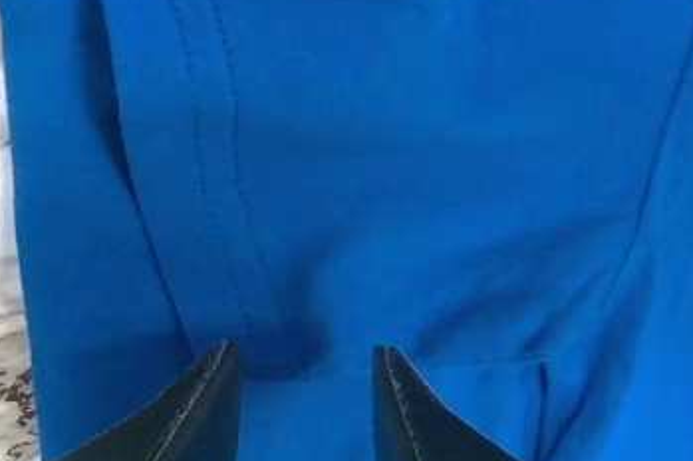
The blue cloth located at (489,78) sideways from the fingers: how far? Use cm. Format: JSON Count right as positive. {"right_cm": 3.8}
How far should I advance the hand so its fingertips are level with the blue cloth? Use cm. Format: JSON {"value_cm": 5.5}
